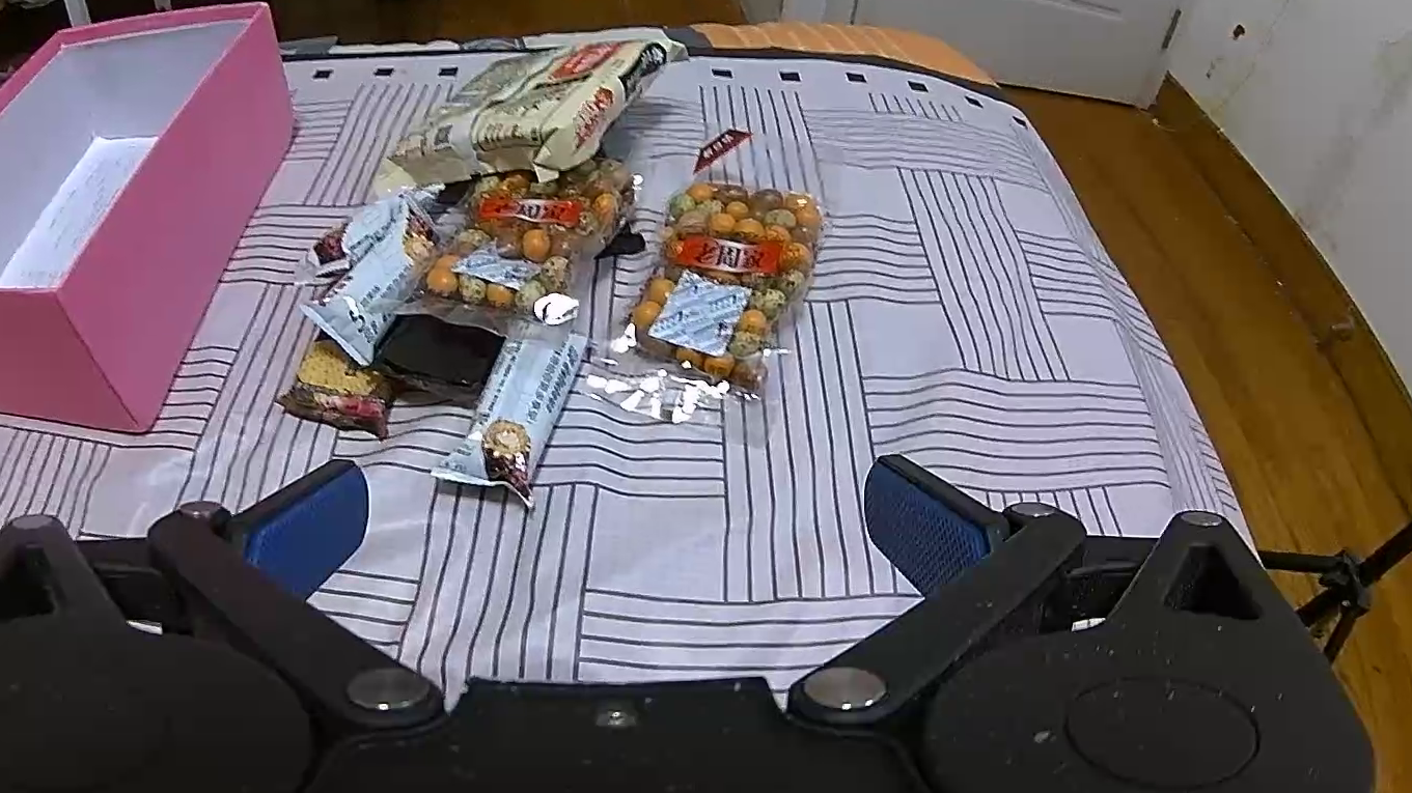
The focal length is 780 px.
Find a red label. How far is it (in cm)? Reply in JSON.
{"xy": [696, 252], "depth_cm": 41.6}
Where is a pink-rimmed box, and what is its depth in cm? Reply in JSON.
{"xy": [39, 327], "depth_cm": 28.2}
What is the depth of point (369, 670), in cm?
5.9
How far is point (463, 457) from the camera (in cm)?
32.2
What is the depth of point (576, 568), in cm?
30.6
